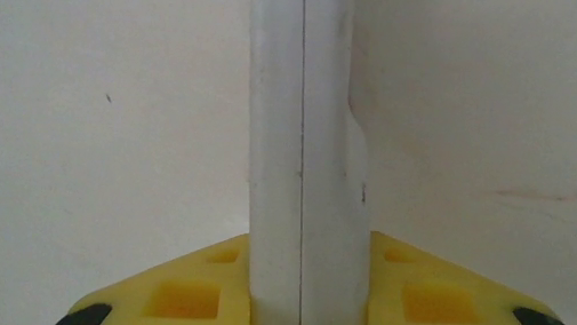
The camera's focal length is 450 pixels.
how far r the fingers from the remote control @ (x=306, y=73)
I estimate 4.7 centimeters.
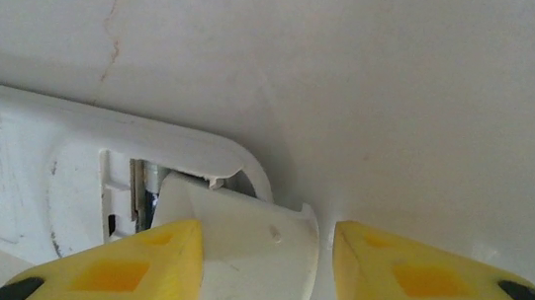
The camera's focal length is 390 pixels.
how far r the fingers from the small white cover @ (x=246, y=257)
I estimate 0.7 centimeters.
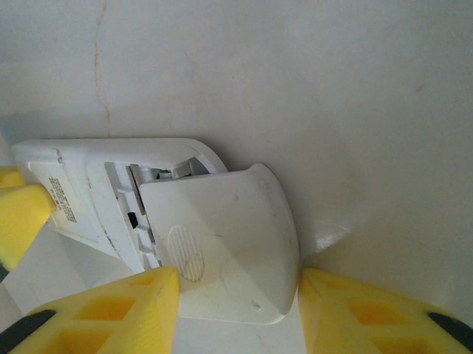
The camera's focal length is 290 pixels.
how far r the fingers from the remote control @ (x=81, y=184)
I estimate 7.5 centimeters.
